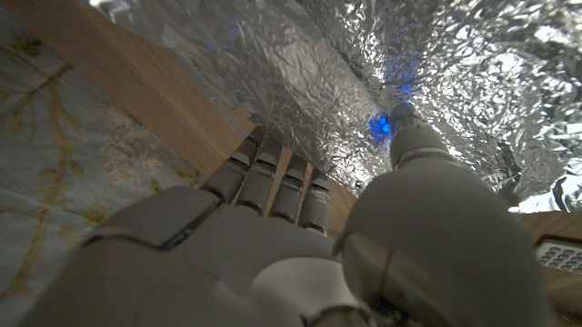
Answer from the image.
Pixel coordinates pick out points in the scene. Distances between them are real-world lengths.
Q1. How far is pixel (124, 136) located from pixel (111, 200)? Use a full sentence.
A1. The straight-line distance between pixel (124, 136) and pixel (111, 200) is 0.105 m.

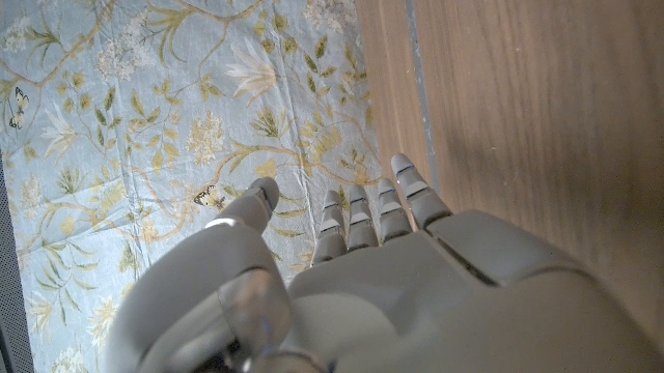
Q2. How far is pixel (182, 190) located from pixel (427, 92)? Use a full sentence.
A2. The straight-line distance between pixel (182, 190) and pixel (427, 92) is 0.443 m.

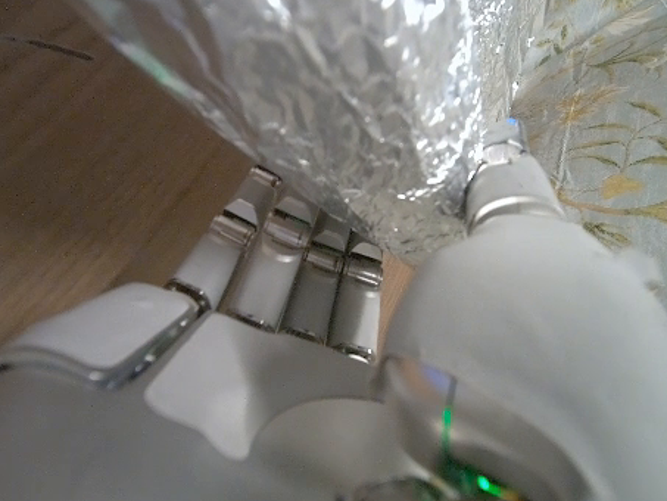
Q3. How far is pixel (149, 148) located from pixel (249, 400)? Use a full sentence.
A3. The straight-line distance between pixel (149, 148) and pixel (249, 400) is 0.150 m.

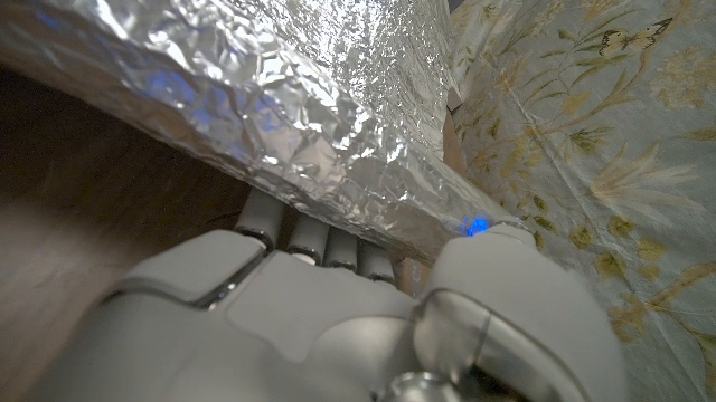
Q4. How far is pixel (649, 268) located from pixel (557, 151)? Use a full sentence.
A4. The straight-line distance between pixel (649, 268) and pixel (557, 151) is 0.216 m.

